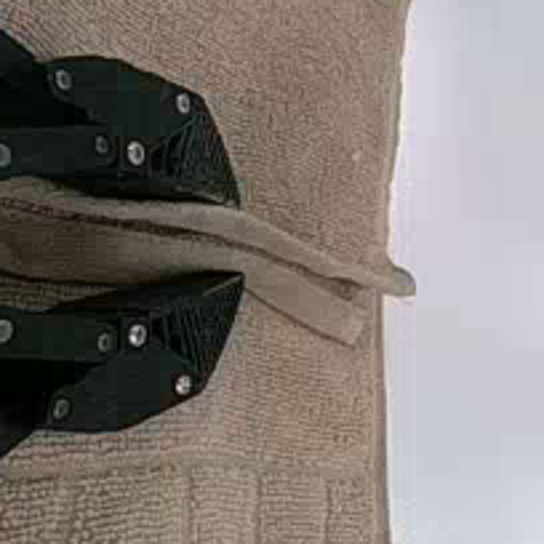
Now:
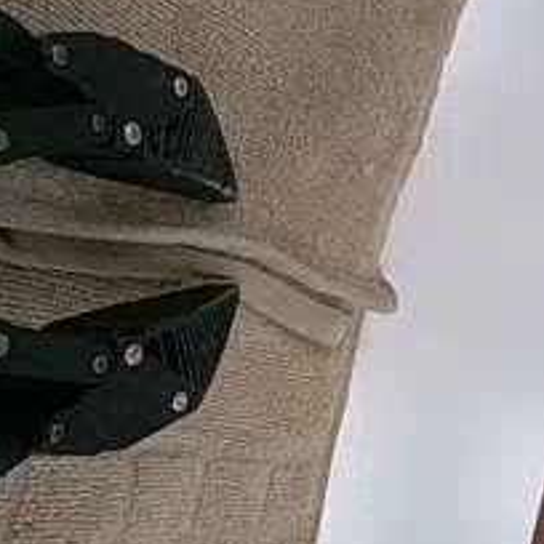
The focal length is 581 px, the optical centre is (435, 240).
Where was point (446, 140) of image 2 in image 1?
[419, 165]
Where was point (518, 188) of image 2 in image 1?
[498, 205]
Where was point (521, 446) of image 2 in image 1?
out of view
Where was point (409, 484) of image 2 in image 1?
[472, 535]
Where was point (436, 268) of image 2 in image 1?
[441, 293]
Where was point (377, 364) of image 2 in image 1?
[407, 402]
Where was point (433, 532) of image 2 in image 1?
out of view
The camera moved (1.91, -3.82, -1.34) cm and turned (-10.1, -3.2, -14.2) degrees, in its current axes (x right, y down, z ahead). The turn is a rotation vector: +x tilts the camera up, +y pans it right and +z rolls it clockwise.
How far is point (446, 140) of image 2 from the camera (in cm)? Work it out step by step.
Same point in image 1: (419, 165)
Lens distortion: small
Without the rotation = (419, 165) rotated by (10.1, 3.2, 14.2) degrees = (484, 61)
Shift in y = 61 − 140 = -79 px
Pixels from centre = 61 − 240 = -179 px
Depth = (focal length × move down − pixels from centre × move ahead) ÷ shift = (581 × (-3.82) − (-179) × (-1.34)) ÷ (-79) = (-2219.42 − 239.86) ÷ (-79) = -2459.28 ÷ (-79) = 31.1 cm
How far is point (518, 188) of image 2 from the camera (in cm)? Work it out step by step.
Same point in image 1: (498, 205)
Lens distortion: small
Without the rotation = (498, 205) rotated by (10.1, 3.2, 14.2) degrees = (553, 122)
Shift in y = 122 − 188 = -66 px
Pixels from centre = 122 − 240 = -118 px
Depth = (focal length × move down − pixels from centre × move ahead) ÷ shift = (581 × (-3.82) − (-118) × (-1.34)) ÷ (-66) = (-2219.42 − 158.12) ÷ (-66) = -2377.54 ÷ (-66) = 36.0 cm
